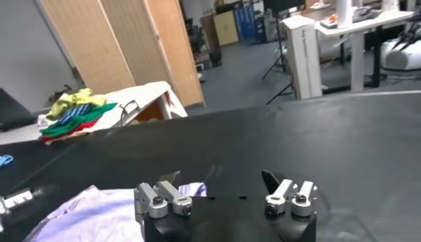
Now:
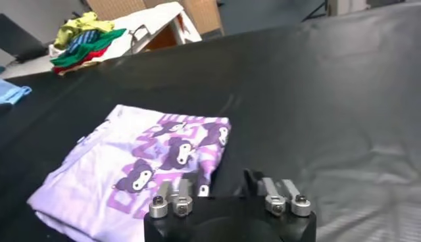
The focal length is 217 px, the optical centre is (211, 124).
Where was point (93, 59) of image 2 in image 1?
[83, 130]
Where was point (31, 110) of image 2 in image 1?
[9, 180]
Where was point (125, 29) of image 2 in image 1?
[116, 103]
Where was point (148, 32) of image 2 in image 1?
[137, 106]
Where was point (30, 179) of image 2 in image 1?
out of view
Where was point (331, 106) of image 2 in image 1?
[296, 173]
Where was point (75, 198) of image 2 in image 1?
out of view
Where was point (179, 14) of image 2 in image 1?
[167, 91]
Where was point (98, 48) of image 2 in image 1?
[89, 120]
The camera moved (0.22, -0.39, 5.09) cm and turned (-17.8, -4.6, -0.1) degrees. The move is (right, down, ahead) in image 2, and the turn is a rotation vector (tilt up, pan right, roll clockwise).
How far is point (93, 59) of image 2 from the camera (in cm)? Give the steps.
In image 1: (83, 130)
Lens distortion: small
Corrected for the turn = (83, 130) rotated by (17.8, 4.6, 0.1) degrees = (101, 62)
Disparity in x = 101 - 93 = 8 px, too small to triangulate
Depth by eye: about 78.7 cm
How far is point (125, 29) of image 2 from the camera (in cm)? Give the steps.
In image 1: (116, 103)
Lens distortion: small
Corrected for the turn = (116, 103) rotated by (17.8, 4.6, 0.1) degrees = (130, 32)
Disparity in x = 130 - 125 = 5 px, too small to triangulate
Depth by eye: about 98.0 cm
